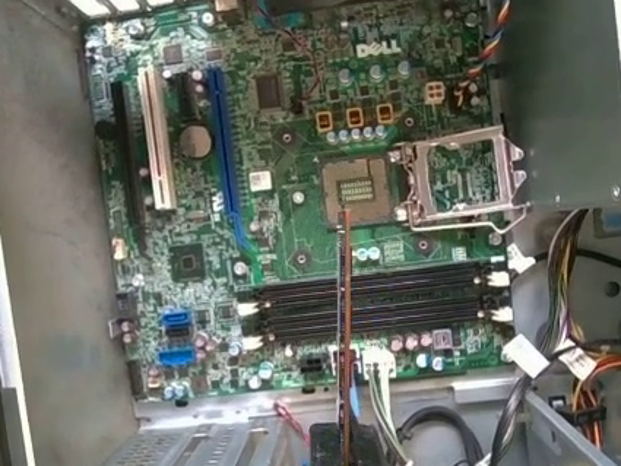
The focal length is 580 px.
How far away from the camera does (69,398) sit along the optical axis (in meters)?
0.295

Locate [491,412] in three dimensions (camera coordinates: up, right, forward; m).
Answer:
(-0.115, 0.116, 0.364)

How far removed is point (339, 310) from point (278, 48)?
6.44 inches

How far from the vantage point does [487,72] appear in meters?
0.351

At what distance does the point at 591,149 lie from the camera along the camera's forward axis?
0.792ft

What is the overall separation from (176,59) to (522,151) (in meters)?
0.214

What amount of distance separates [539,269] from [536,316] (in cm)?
2.9

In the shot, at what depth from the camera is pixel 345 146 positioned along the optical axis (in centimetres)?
35.6

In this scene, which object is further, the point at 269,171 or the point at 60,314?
the point at 269,171

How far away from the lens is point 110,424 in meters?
0.336

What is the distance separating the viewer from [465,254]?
13.85 inches

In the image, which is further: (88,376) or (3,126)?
(88,376)

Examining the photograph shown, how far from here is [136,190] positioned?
1.169ft

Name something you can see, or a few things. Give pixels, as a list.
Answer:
- ram (345, 332)

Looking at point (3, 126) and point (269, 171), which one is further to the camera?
point (269, 171)

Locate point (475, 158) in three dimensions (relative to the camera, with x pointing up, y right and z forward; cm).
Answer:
(4.4, 9.9, 35.0)

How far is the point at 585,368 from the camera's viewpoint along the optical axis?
319mm

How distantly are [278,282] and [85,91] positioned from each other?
0.171 meters
